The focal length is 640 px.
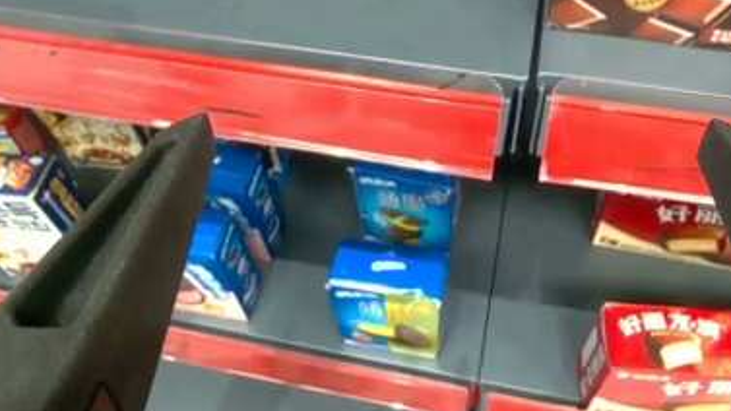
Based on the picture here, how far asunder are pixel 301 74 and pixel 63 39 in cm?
12.2

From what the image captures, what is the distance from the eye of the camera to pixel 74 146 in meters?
0.811

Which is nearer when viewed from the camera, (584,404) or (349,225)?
(584,404)

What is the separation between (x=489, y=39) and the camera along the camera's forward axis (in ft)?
0.938

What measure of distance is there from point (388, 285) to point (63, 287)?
1.588 ft

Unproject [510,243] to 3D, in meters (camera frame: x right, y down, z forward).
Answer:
(0.168, 0.043, 0.723)

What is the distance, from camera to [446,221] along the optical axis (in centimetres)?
64.9

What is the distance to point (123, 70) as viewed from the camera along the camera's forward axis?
1.029ft

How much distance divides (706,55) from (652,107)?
4.2 cm

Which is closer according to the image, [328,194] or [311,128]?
[311,128]

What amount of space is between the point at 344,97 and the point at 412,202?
36.3 centimetres

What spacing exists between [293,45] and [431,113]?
0.240 ft

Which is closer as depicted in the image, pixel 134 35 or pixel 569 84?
pixel 569 84

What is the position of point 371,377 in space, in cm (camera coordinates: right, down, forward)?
(0.8, 17.7, 67.5)

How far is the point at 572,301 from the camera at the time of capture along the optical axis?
0.678 m

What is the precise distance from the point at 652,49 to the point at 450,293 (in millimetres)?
462

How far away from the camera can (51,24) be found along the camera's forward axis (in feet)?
1.069

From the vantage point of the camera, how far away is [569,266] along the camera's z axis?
2.290 feet

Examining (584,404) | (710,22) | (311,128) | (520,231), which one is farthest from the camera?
(520,231)

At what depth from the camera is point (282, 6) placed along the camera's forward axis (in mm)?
313

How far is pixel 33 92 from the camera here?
13.25 inches

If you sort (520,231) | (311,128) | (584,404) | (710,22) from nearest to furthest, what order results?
(710,22) < (311,128) < (584,404) < (520,231)

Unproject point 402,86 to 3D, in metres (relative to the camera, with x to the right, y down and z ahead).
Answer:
(0.017, -0.053, 0.278)
